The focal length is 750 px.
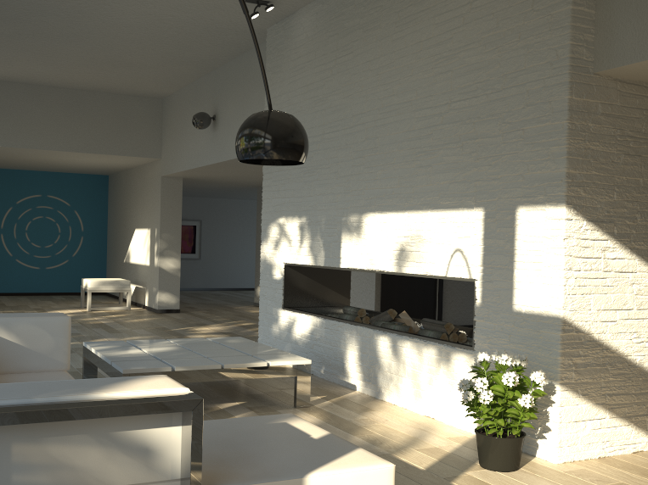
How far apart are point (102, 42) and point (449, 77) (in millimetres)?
4426

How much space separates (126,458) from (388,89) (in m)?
3.72

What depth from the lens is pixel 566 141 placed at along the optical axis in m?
3.76

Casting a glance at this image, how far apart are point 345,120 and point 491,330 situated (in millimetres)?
2189

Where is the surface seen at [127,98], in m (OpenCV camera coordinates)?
(-2.72, -2.00, 10.39)

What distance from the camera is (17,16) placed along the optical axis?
6789 mm

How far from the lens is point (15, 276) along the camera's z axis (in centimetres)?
1291

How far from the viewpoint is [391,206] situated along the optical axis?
5119 millimetres

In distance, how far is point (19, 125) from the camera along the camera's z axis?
31.9 ft

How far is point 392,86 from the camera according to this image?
16.8ft

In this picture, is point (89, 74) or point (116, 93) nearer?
point (89, 74)

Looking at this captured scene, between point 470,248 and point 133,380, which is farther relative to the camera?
point 470,248

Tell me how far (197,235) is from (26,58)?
751 centimetres

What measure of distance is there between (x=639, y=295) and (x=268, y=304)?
140 inches

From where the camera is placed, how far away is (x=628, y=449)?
157 inches

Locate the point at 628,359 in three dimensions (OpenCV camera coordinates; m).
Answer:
(1.59, 0.61, 3.99)

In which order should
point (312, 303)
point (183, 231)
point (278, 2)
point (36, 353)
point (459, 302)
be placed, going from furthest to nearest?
point (183, 231), point (459, 302), point (312, 303), point (278, 2), point (36, 353)

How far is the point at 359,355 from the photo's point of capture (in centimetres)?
542

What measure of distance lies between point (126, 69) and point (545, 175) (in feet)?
20.7

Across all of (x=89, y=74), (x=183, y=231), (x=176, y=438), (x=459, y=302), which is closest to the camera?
(x=176, y=438)

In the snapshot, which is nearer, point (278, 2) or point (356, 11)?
point (356, 11)

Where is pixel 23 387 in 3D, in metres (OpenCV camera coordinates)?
(-0.81, 0.39, 1.99)

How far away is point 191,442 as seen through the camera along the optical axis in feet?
6.46
